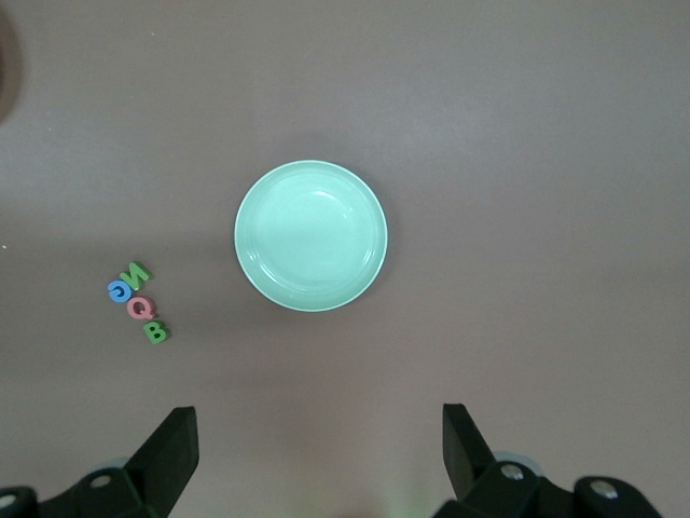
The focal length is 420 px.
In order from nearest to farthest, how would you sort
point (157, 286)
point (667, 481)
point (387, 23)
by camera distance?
1. point (387, 23)
2. point (157, 286)
3. point (667, 481)

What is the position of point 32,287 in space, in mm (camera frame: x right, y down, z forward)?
(-444, 38, 583)

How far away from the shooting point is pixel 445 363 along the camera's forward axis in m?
0.60

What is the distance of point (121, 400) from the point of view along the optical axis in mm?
617

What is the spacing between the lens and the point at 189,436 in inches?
5.59

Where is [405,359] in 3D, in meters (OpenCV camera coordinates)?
(0.084, 0.143, 0.601)

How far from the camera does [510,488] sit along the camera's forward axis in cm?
9.8

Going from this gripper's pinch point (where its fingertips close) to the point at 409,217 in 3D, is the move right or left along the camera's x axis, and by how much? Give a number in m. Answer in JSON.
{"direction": "right", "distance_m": 0.094}

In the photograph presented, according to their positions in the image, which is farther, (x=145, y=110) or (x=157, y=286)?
(x=157, y=286)

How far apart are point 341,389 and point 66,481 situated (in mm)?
458

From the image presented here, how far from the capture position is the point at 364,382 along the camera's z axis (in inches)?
23.94

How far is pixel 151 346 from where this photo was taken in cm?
60.0

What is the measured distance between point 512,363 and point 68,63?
719 mm

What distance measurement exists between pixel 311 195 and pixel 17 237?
16.13 inches

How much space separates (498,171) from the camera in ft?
1.80

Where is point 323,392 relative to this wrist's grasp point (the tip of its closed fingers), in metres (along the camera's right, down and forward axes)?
(-0.024, 0.133, 0.448)

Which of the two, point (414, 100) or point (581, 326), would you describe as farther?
point (581, 326)

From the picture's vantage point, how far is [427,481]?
640 mm

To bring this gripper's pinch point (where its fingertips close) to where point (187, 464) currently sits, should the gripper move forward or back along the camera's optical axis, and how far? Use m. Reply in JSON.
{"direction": "back", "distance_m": 0.024}

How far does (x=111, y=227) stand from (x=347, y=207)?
0.32m

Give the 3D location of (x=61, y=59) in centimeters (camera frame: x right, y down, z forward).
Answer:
(-36.2, -25.5, 52.4)

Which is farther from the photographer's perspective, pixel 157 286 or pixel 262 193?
pixel 157 286

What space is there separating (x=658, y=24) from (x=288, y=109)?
472 mm

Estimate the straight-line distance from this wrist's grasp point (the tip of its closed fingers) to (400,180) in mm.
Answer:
430

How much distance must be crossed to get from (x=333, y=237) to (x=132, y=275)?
0.28 m

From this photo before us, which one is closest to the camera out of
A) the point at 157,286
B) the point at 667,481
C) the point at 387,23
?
the point at 387,23

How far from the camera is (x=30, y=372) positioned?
1.997ft
